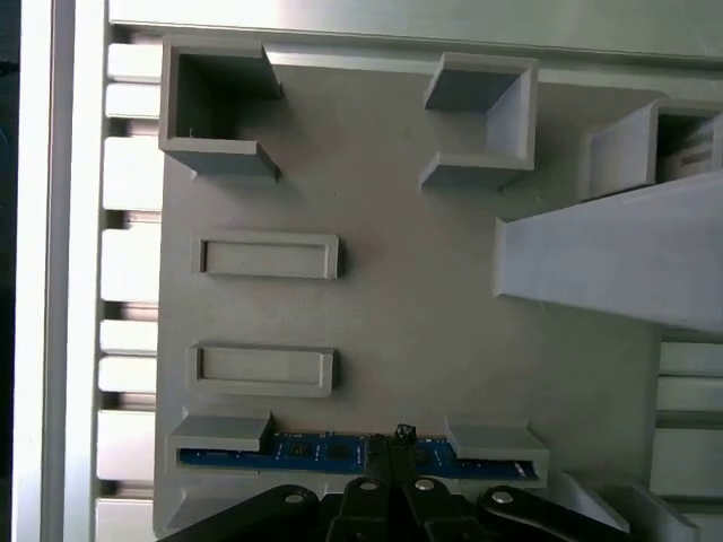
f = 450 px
Find the true width of the block seen at (244, 369).
Answer:
0.8in.
